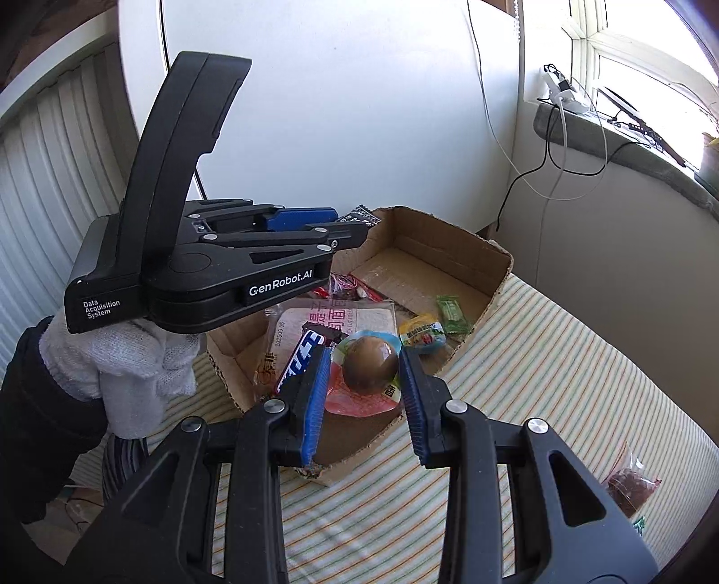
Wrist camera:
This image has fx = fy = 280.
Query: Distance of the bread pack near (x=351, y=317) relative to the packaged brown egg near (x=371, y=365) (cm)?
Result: 11.6 centimetres.
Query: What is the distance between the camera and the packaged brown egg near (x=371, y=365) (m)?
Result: 0.109 metres.
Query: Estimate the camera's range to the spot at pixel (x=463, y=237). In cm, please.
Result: 28.0 centimetres.
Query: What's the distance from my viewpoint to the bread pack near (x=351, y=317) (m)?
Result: 0.224 metres.
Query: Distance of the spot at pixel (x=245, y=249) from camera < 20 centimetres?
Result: Yes.
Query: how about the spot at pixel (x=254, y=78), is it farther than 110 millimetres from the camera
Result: Yes.
